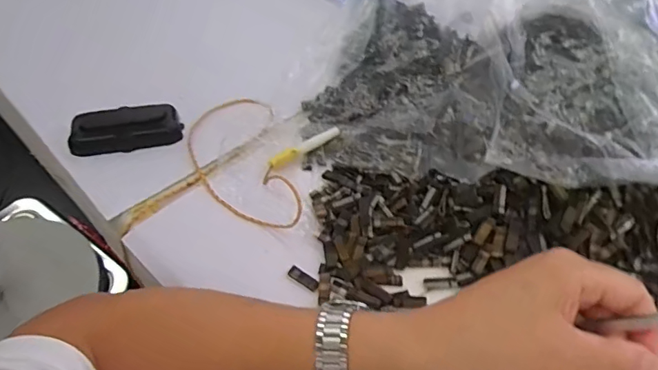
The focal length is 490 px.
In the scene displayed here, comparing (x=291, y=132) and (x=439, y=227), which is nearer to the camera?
(x=439, y=227)

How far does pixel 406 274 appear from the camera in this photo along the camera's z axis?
42.9 centimetres

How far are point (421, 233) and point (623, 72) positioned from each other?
10.01 inches

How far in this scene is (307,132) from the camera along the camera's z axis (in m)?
0.539

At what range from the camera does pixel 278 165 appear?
0.497 metres

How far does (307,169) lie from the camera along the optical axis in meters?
0.509

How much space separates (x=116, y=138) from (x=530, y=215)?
41.2cm

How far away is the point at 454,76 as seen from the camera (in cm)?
53.0

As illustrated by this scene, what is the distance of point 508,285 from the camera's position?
0.299 m

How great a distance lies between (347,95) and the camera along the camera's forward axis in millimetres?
533

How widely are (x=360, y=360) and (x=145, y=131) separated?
1.125 feet

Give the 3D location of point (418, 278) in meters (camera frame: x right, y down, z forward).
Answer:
(0.078, 0.082, 0.428)

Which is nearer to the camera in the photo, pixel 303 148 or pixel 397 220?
pixel 397 220

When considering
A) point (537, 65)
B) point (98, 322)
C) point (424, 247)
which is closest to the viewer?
point (98, 322)

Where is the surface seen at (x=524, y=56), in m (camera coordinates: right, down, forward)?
(0.194, -0.128, 0.479)

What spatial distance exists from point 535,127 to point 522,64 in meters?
0.069

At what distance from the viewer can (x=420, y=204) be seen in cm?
45.8

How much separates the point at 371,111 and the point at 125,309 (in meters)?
0.308

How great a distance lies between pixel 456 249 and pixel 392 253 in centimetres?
5.8

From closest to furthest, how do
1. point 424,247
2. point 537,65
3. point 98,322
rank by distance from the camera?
point 98,322 < point 424,247 < point 537,65

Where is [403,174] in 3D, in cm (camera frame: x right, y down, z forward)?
(7.6, -1.1, 49.6)

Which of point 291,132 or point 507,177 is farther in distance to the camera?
point 291,132

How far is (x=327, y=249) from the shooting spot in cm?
44.0
